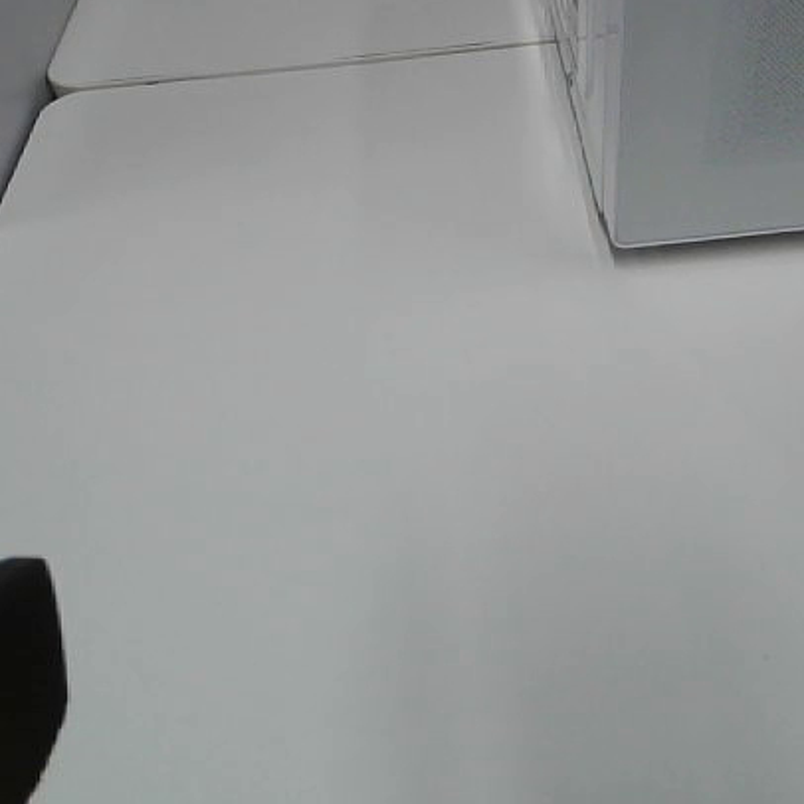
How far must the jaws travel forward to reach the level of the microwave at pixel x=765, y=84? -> About 37.2 cm along the axis.
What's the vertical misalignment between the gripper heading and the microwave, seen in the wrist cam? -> Looks like 3.4 cm up.
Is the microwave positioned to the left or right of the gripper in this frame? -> Right!
